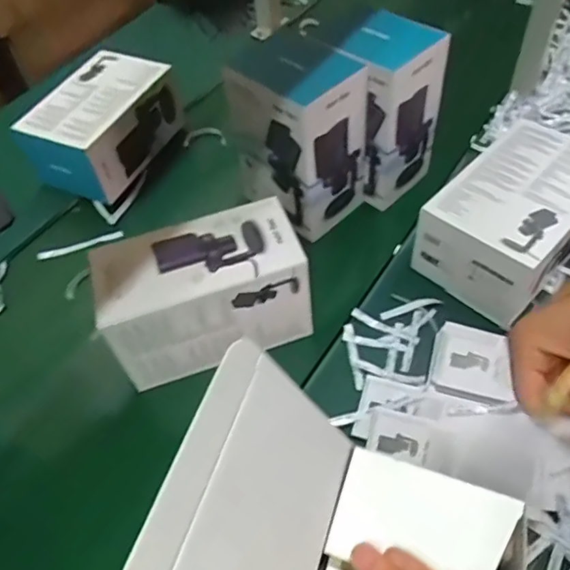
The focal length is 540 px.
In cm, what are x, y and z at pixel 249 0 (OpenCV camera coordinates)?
(-7.5, -60.9, 114.9)

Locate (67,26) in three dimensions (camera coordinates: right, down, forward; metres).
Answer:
(-0.467, -0.553, 1.151)

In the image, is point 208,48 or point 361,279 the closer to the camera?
point 361,279

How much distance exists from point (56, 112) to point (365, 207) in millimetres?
499

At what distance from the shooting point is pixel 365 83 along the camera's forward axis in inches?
26.10

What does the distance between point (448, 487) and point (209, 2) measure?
1122 millimetres

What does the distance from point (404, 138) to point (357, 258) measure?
0.225 metres

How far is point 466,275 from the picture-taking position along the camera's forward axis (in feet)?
2.199

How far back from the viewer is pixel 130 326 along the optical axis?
0.568 metres

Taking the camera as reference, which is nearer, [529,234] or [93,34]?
[529,234]

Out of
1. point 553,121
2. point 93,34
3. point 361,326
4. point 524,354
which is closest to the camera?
point 524,354

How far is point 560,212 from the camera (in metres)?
0.627

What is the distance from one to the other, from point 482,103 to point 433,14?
10.16 inches

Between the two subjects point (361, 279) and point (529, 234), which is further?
point (361, 279)

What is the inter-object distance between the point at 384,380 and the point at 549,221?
0.265m

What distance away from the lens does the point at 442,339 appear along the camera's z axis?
0.661 meters

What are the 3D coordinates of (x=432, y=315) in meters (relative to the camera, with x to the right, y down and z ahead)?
(0.188, 0.039, 0.685)

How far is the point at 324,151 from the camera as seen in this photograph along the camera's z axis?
69.2 cm

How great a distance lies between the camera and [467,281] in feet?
2.220

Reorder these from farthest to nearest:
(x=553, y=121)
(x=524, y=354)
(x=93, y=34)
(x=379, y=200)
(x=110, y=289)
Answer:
(x=93, y=34)
(x=553, y=121)
(x=379, y=200)
(x=110, y=289)
(x=524, y=354)

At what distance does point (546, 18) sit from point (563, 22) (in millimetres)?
76

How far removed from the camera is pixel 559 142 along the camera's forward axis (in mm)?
695

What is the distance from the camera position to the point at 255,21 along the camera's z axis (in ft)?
3.671
